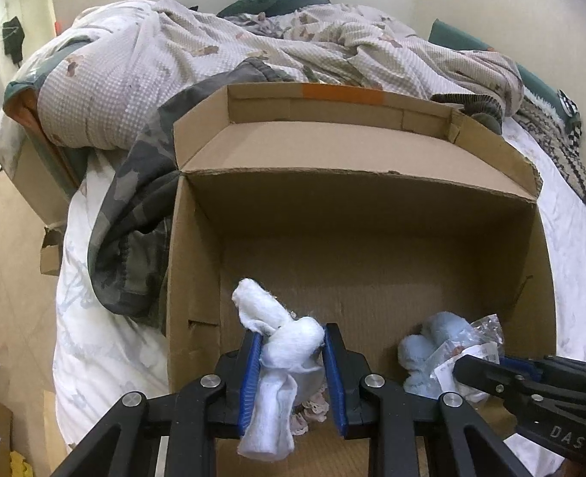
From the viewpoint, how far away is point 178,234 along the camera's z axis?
0.132 m

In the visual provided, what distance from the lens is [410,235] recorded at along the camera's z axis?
246mm

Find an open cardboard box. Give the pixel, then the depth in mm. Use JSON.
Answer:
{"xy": [360, 227], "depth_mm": 225}

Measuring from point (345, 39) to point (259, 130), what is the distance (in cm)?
39.8

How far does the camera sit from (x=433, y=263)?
0.242 metres

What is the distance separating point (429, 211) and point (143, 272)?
24.5cm

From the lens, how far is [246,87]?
0.267 metres

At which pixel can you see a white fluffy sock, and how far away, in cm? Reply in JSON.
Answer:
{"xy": [272, 420], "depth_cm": 8.8}

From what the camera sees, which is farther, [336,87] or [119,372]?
[336,87]

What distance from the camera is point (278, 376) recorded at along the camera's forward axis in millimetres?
102

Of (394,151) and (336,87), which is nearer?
(394,151)

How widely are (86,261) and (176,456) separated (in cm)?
31.0

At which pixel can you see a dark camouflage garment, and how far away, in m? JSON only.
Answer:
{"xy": [137, 209], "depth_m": 0.218}

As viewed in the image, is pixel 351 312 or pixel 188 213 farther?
pixel 351 312

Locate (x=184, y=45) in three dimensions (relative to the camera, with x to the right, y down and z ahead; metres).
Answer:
(-0.198, -0.364, 0.364)

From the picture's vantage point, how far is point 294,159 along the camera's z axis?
157 millimetres

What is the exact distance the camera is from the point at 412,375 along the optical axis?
0.175 m

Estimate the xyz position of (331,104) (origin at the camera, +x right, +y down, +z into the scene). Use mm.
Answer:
(46, -160, 283)

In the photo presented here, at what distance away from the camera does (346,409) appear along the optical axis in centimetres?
6.5

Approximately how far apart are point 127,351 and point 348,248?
235 millimetres
